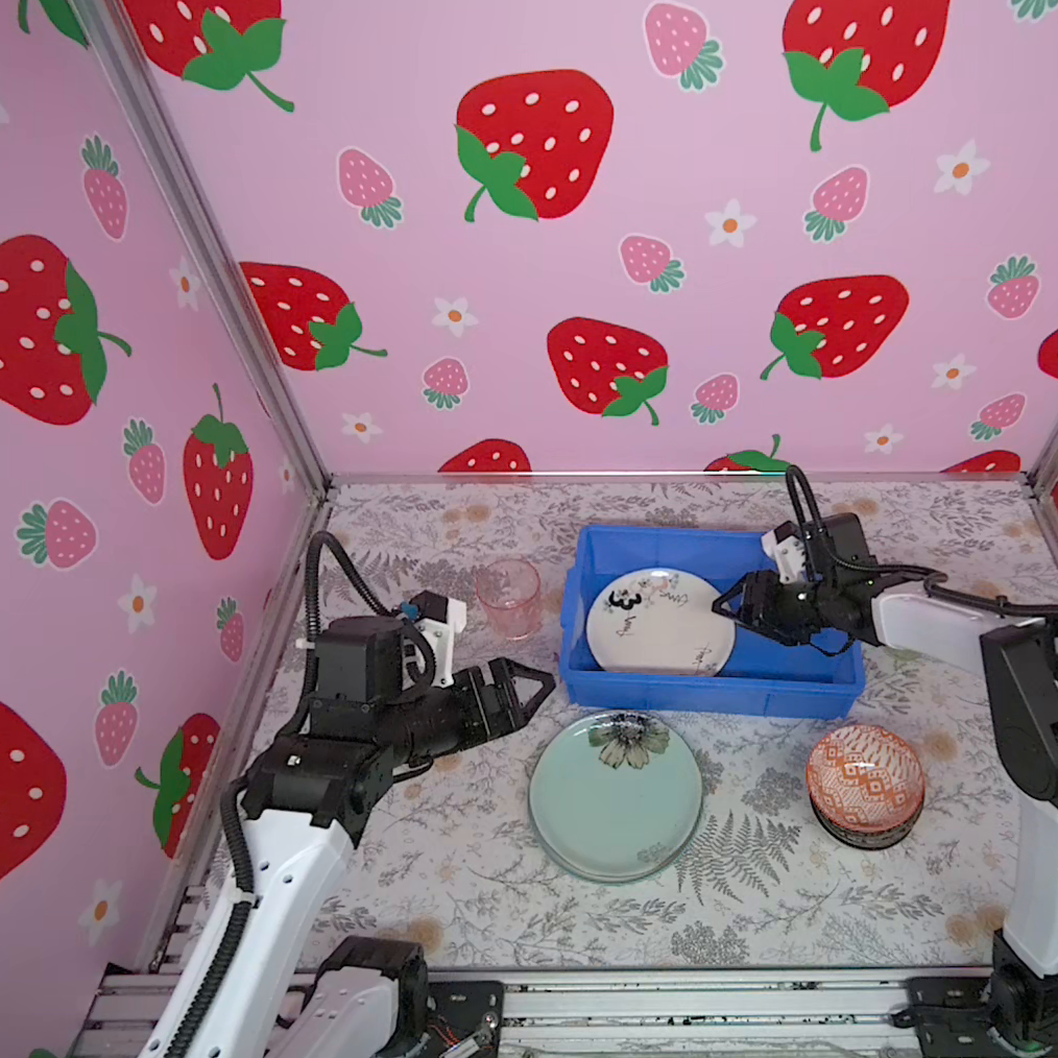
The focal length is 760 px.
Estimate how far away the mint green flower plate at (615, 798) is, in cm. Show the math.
Edge pixels: (525, 798), (705, 798)
Physical size: about 20.9 cm
Apparent size = 705 - 525 = 180 px
Distance from the camera = focal length * physical size / apparent size = 760 * 20.9 / 180 = 88.2 cm
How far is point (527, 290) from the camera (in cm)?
102.9
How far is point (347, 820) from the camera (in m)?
0.520
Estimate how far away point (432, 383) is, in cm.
114.0
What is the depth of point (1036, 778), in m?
0.557
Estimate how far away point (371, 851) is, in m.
0.869
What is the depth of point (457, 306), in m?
1.050
